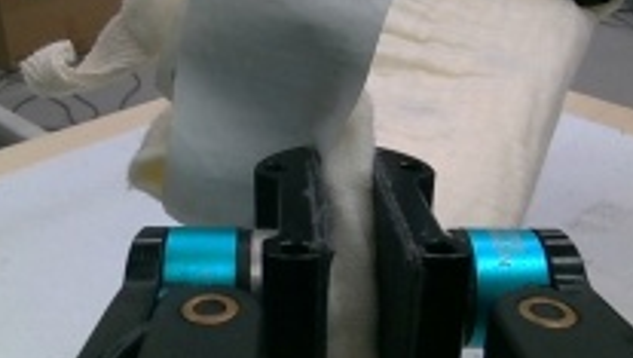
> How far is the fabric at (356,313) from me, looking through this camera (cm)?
Roughly 9.7 cm.
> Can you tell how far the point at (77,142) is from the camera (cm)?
Roughly 50.7 cm.
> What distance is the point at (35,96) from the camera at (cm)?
That's 217.8 cm.
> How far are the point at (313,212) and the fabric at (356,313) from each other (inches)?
I'd say 0.8 in.
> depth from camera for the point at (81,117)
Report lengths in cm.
About 206.1 cm.
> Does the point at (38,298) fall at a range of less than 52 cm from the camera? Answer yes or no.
yes
